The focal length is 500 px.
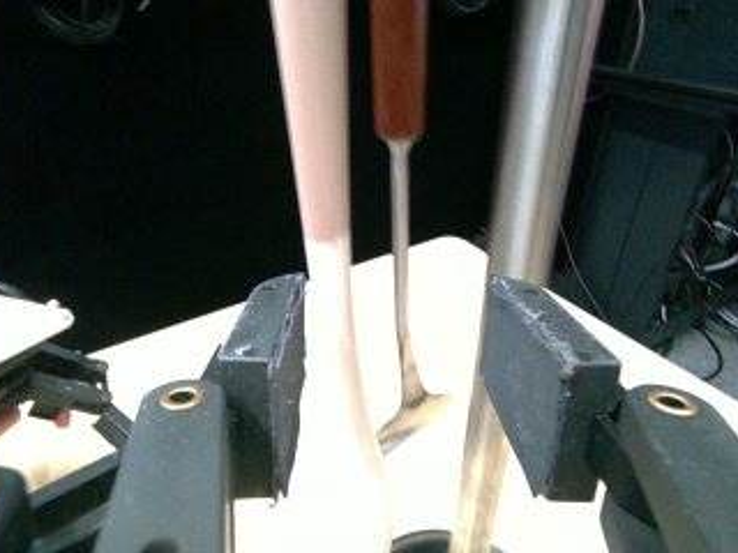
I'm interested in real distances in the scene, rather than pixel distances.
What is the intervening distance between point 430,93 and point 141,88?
685 millimetres

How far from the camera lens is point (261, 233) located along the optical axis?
3.878ft

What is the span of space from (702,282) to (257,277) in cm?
125.5

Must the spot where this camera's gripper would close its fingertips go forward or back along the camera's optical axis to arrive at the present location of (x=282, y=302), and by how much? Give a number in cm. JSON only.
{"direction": "back", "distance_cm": 2.5}

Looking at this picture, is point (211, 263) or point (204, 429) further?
point (211, 263)

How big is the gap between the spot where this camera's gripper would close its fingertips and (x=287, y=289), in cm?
2.8

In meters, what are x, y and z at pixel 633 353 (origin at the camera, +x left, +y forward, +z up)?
(-0.258, 0.503, -0.076)

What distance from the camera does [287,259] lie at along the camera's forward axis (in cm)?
125.7

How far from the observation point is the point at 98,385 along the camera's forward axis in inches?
13.16

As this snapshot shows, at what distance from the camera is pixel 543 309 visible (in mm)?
86

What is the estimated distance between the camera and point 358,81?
1.145 meters

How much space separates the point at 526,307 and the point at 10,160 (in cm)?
102.6

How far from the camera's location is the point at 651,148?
1.211 m

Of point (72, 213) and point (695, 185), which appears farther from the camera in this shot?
point (695, 185)

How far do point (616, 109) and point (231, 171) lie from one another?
3.036ft

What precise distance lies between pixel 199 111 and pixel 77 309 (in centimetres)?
49.0

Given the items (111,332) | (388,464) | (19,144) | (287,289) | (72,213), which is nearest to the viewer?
(287,289)

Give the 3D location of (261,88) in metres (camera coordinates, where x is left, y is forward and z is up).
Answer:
(0.223, 1.026, 0.389)

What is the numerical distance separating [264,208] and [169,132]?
10.67 inches

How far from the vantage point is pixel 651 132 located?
1.197 metres

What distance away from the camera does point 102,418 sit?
0.322 m

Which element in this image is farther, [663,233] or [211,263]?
[663,233]

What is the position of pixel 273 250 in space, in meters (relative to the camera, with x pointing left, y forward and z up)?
(0.236, 1.223, 0.065)

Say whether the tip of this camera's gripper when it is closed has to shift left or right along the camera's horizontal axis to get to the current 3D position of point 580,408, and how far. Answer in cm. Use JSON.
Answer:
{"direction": "right", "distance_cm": 2.6}

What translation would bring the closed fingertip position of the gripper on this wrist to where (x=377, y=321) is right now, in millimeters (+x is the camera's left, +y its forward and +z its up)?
(-5, 435, -42)

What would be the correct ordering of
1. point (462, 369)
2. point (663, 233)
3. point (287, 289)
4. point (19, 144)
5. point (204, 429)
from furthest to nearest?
1. point (663, 233)
2. point (19, 144)
3. point (462, 369)
4. point (287, 289)
5. point (204, 429)

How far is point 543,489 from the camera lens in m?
0.078
